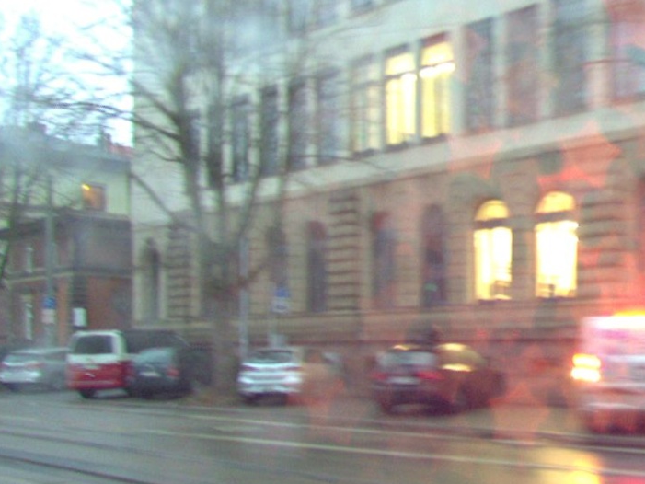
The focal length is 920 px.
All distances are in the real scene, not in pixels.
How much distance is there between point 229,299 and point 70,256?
2435cm

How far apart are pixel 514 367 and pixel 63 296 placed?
2931 cm

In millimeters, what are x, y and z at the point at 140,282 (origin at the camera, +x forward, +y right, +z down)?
(42031, -7520, 1775)

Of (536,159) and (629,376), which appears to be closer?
(629,376)

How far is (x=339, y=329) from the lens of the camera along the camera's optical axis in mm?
30009

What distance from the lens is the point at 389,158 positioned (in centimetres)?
2888

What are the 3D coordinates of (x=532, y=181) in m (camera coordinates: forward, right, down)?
(24.21, 5.57, -1.61)

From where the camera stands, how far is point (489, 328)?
984 inches

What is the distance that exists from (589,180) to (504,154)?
10.3ft

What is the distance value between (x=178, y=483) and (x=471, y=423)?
9.60 m

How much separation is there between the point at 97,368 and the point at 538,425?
49.2ft

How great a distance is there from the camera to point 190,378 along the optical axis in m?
27.3

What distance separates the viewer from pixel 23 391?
109 feet

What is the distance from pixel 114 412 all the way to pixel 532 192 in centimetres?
1307

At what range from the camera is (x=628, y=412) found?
45.4 ft

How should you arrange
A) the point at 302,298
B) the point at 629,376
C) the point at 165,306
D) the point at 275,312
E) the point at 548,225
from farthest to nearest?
the point at 165,306 → the point at 302,298 → the point at 275,312 → the point at 548,225 → the point at 629,376

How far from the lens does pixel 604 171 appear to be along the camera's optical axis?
2221cm

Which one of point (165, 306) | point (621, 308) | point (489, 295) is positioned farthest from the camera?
point (165, 306)

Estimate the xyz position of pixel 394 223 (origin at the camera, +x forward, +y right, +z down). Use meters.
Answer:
(28.45, 2.25, -0.58)

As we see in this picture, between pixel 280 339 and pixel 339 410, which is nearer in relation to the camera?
pixel 339 410

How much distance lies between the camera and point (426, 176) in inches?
1081

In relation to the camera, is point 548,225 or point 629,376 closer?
point 629,376

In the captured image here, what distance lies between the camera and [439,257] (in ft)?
107
